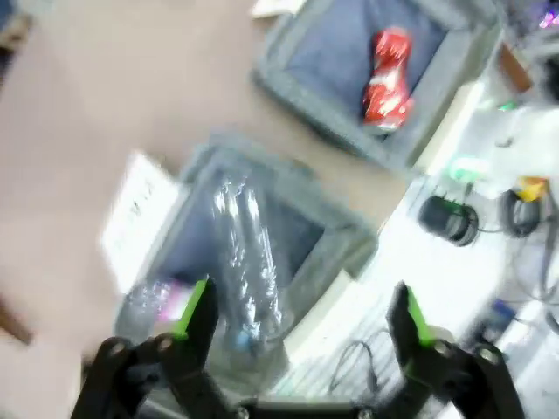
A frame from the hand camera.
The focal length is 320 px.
The range from the camera to the spot at (468, 198) is five hundred ninety-three millimetres.
Seen from the camera, the spot at (141, 86) lies at a depth of three hundred forty-six millimetres.
From the lens, the spot at (87, 97) is about three hundred thirty-six millimetres away.
From where the picture was taken, the spot at (519, 310) is about six hundred thirteen millimetres away.
The actual distance between the spot at (444, 22) and the spot at (468, 198) is close to three hundred seventy-eight millimetres.
Relative to the camera, the spot at (160, 146) sits at a depth of three hundred sixty-seven millimetres.
The range from the camera to the spot at (444, 22) is three hundred fifty-seven millimetres.
The spot at (418, 242) sits six hundred nine millimetres from the camera.
